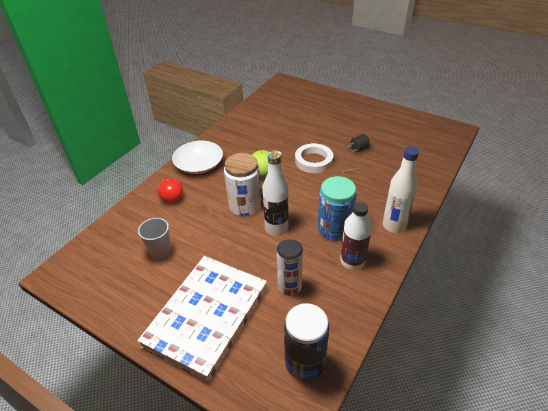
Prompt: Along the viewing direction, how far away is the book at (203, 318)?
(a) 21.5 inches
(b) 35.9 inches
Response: b

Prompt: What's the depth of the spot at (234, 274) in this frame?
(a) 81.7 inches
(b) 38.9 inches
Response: b

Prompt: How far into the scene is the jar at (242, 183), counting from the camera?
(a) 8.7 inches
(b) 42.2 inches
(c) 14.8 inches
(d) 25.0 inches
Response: b

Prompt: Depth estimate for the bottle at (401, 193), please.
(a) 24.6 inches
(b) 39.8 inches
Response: b

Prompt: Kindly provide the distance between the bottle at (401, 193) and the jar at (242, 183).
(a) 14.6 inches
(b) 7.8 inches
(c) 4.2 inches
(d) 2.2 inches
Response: a

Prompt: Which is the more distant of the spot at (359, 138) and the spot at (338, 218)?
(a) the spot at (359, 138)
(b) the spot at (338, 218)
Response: a

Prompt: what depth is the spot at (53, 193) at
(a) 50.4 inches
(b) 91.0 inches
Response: b

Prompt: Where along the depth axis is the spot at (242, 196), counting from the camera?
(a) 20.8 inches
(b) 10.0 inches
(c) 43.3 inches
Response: c

